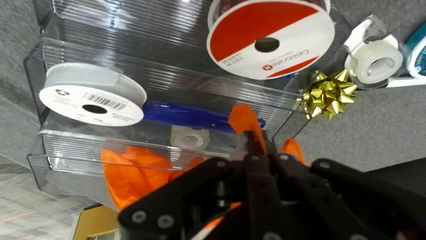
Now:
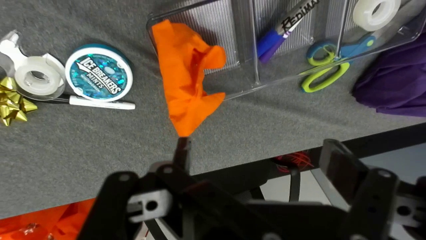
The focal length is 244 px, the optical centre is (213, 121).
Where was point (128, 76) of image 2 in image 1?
out of view
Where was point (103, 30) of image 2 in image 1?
out of view
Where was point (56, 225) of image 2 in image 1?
hidden
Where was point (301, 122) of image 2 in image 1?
out of view
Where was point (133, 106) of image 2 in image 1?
out of view
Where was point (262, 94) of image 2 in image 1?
out of view
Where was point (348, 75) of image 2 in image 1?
out of view
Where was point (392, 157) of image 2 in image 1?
out of view
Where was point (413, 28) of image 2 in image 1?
out of view
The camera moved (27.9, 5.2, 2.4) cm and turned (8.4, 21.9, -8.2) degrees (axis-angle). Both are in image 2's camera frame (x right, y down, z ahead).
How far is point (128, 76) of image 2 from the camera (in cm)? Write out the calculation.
Same point in image 1: out of view, so can't triangulate
Estimated depth ≈ 31.6 cm
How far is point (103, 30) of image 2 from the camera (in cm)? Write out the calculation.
Same point in image 1: out of view, so can't triangulate
Estimated depth ≈ 28.7 cm
